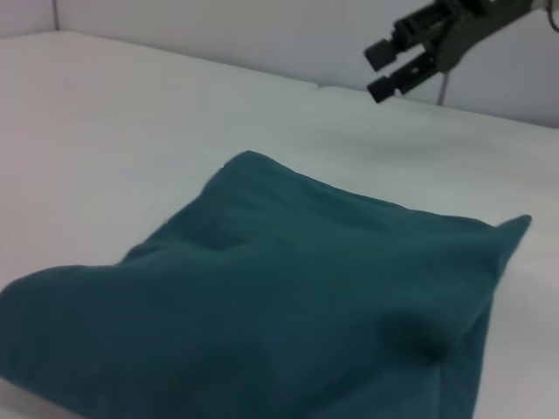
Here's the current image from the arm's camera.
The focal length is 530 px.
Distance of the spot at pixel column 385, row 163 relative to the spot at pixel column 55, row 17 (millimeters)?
809 mm
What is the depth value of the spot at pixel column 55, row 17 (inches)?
41.6 in
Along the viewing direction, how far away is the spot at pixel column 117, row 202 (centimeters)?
44.7 cm
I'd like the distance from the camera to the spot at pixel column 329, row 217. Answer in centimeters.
40.3 cm
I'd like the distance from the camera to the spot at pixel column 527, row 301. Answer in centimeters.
35.4 cm
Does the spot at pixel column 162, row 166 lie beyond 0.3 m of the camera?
yes
